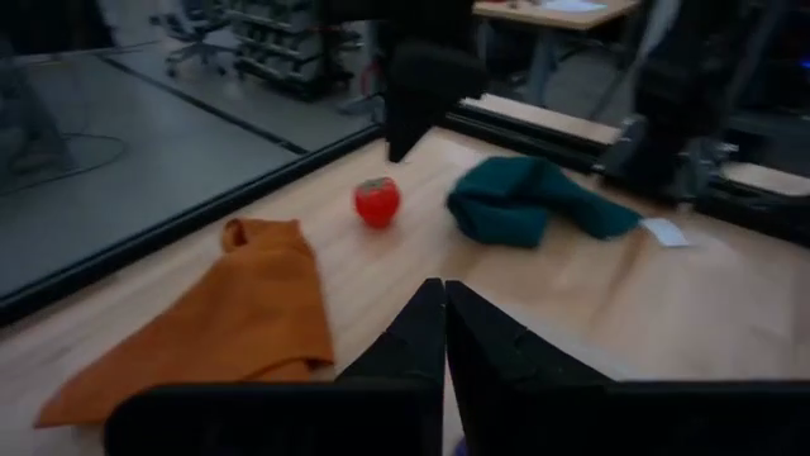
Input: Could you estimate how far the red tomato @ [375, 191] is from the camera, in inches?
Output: 17.4 inches or so.
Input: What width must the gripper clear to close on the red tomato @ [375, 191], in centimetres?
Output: Somewhere near 4.8 centimetres.
